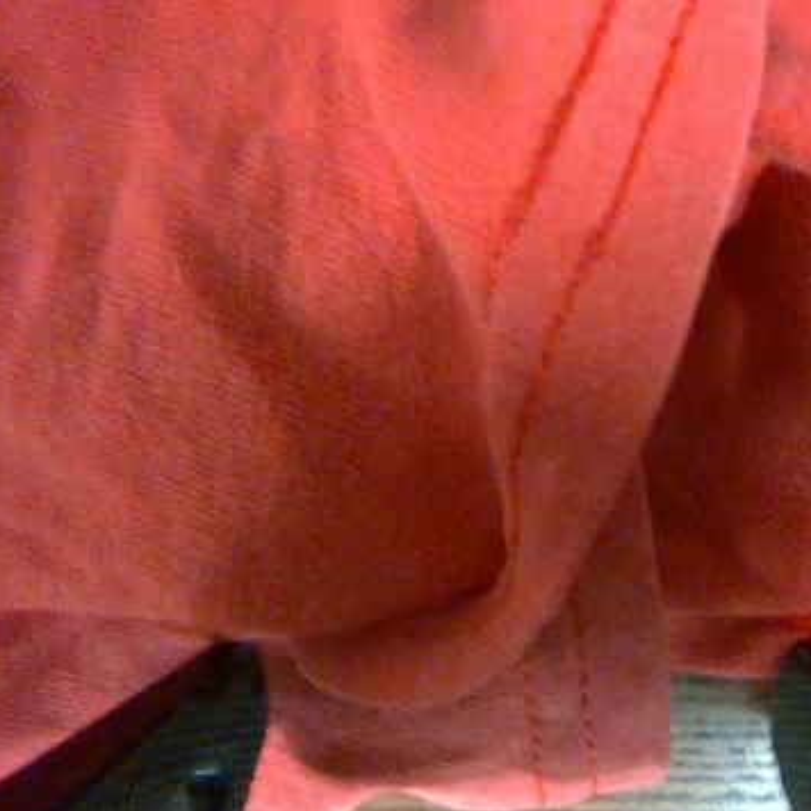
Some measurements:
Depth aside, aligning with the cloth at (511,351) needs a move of 0.0 inches left and 1.7 inches up.
